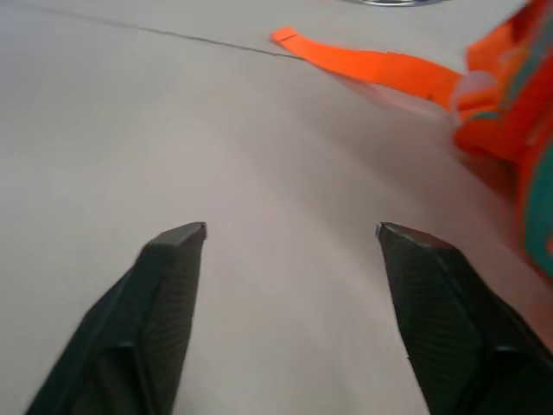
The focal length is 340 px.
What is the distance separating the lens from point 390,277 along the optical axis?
3.71 inches

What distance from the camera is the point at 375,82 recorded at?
0.259 meters

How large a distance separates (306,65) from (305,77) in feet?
0.057

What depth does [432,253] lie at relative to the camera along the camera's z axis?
0.070 metres

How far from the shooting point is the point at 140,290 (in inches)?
2.44

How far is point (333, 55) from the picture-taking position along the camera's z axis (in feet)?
0.919

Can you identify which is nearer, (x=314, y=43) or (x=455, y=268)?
(x=455, y=268)

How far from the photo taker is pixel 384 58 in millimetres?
252

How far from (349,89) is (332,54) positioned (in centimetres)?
3.8

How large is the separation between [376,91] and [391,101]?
0.053 ft

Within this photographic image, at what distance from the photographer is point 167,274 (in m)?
0.066

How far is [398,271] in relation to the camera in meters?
0.087

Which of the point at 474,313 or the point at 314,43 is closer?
the point at 474,313

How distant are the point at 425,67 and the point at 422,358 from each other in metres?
0.219

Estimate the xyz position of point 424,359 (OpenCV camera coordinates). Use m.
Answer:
(0.032, 0.032, 0.072)

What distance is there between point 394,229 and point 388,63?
7.90 inches

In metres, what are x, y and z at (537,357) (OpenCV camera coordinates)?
(0.045, 0.025, 0.056)

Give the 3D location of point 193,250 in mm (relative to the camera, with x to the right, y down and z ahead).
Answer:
(-20, 11, 87)

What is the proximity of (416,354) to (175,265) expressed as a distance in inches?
2.22

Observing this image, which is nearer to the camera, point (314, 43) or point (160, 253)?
point (160, 253)

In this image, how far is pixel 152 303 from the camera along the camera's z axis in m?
0.060
